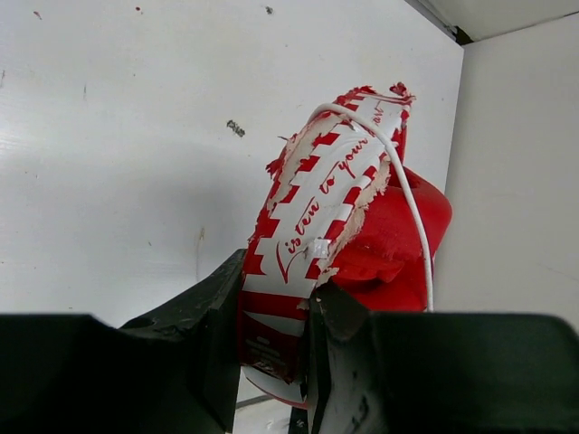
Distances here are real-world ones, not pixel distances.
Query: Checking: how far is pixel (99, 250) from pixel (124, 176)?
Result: 3.3in
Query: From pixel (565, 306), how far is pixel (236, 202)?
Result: 24.0in
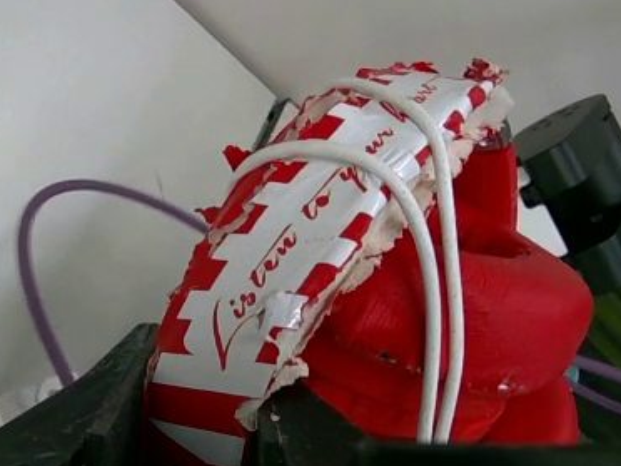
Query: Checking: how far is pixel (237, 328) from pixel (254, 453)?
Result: 0.8in
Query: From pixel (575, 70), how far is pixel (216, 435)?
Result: 27.3in
